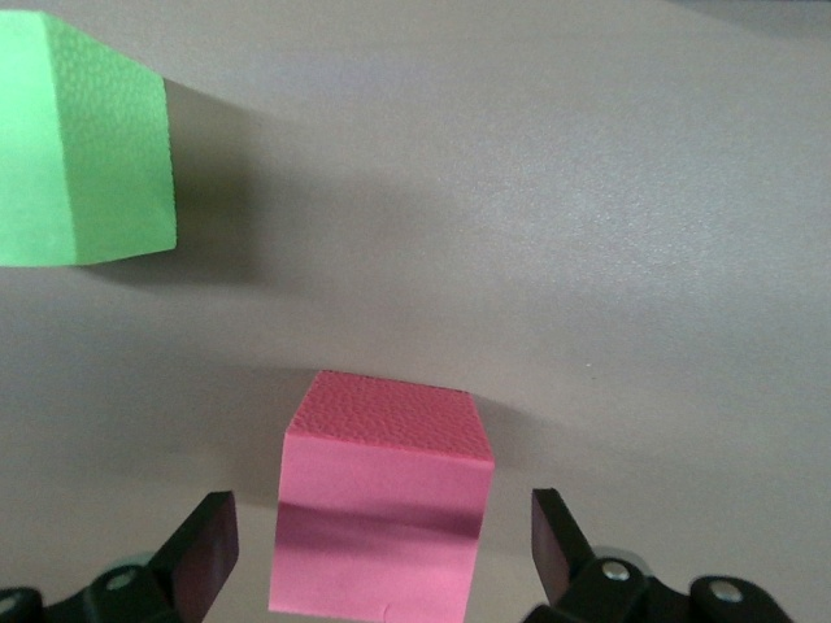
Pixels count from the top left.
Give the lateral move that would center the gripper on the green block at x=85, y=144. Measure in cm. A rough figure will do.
left: 8
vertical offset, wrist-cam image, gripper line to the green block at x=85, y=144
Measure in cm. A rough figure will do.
up: 11
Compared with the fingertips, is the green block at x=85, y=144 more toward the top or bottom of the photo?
top
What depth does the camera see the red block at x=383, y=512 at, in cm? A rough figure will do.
15
